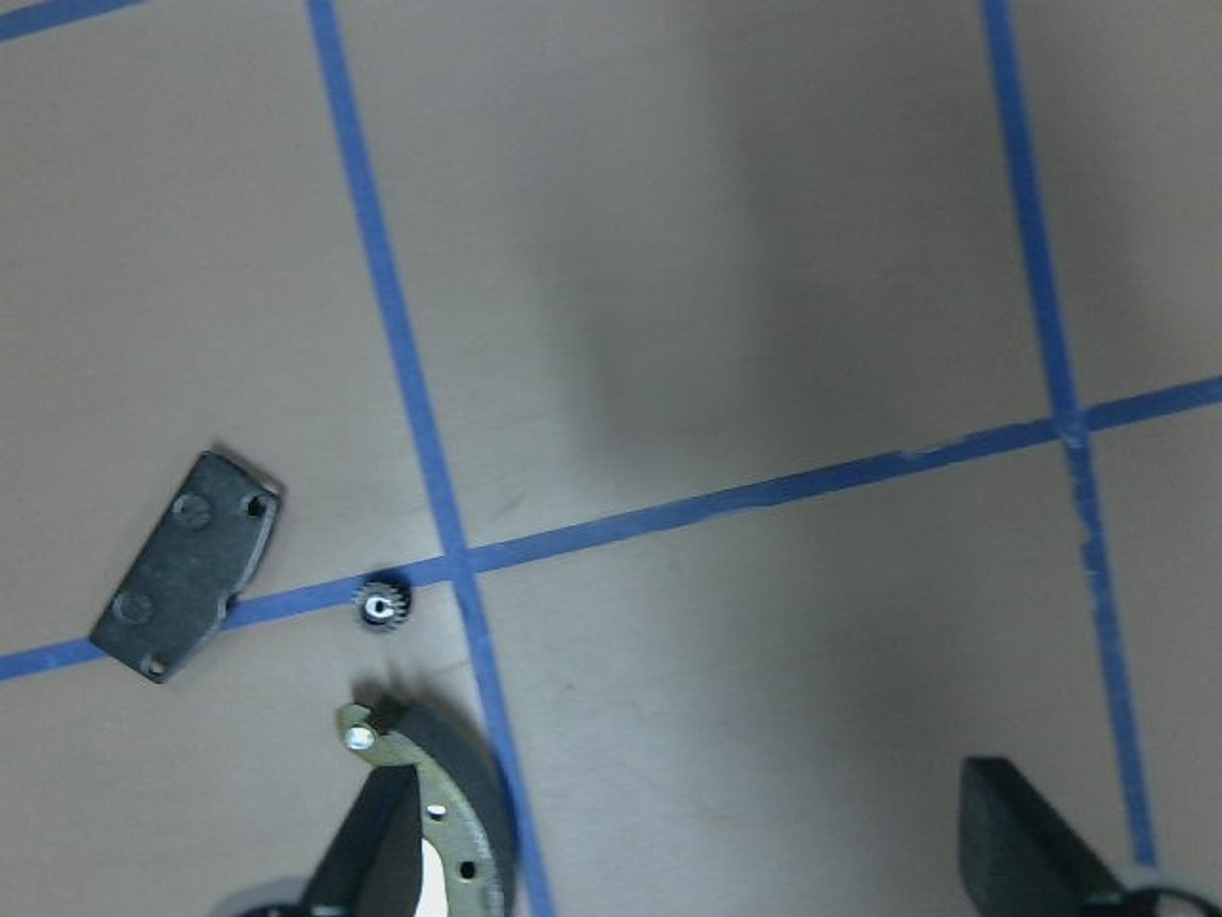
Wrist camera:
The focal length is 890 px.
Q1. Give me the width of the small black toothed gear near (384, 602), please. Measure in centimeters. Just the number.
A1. 2.0

